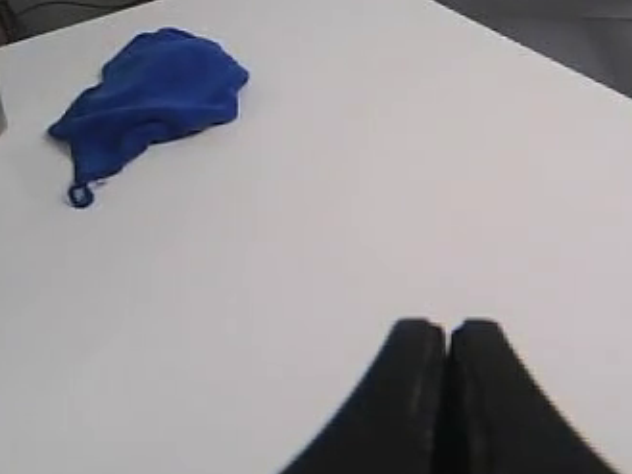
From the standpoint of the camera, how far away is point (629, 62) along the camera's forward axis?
57.69 inches

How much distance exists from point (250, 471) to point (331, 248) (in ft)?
0.638

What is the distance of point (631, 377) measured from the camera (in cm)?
55.5

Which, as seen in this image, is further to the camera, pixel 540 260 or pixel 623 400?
pixel 540 260

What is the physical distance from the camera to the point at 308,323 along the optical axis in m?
0.623

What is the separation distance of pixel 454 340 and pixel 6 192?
0.719 meters

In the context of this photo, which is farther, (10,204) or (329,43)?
(329,43)

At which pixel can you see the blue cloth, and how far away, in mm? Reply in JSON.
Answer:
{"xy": [150, 106], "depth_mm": 795}

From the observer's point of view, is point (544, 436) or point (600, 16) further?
point (600, 16)

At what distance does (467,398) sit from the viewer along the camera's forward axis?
0.311ft

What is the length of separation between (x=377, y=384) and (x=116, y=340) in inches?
21.72

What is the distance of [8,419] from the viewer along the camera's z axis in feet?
1.927

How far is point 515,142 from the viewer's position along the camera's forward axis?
0.768m

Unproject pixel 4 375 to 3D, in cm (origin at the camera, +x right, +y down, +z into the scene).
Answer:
(-18.7, 8.3, 61.7)

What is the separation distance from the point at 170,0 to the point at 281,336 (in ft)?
1.890

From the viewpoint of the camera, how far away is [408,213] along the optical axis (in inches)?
27.83

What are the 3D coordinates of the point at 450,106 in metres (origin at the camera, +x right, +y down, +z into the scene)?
(0.118, -0.116, 0.826)

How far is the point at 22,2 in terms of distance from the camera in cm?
305.2
